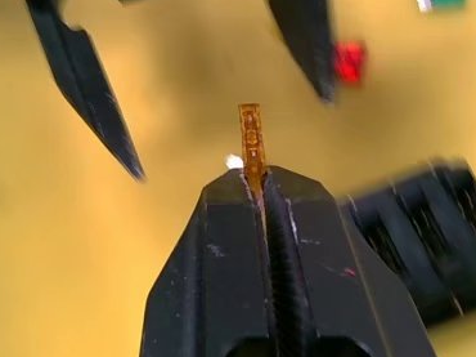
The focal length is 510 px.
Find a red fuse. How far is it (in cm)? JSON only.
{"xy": [349, 59], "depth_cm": 21.1}
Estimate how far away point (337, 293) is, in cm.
6.2
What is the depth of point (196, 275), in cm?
6.6
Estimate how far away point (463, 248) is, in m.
0.151
